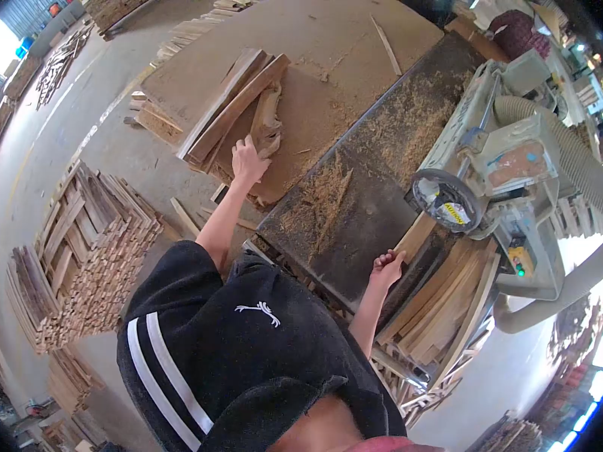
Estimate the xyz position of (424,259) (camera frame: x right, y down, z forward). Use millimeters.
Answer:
(370, 104, 620)

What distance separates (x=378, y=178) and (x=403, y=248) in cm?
22.1

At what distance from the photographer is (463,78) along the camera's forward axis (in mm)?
731

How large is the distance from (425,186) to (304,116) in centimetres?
43.1

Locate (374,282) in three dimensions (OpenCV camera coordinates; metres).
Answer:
(0.187, 0.145, 0.559)

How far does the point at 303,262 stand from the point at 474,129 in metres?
0.629

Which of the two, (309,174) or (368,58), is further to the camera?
(368,58)

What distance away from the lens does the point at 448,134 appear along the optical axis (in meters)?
0.572

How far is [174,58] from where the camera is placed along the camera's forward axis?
0.662 m

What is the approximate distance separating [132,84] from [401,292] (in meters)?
2.337

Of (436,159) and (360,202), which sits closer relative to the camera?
(436,159)

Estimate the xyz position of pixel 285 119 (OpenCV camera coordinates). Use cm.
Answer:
(-4.8, -33.5, 67.2)

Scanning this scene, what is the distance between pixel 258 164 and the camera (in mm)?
576

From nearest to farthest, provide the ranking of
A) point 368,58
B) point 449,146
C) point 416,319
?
point 449,146
point 416,319
point 368,58

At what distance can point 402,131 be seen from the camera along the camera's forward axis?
0.686m

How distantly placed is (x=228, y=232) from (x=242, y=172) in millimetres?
165

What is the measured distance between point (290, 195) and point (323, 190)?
9.3cm

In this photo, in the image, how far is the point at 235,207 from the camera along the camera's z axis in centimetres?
48.9

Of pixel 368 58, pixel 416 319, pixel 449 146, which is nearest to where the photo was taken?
pixel 449 146

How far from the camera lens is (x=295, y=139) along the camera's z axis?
0.671m

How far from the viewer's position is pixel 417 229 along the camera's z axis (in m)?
0.646

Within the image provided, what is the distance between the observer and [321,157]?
0.670 metres
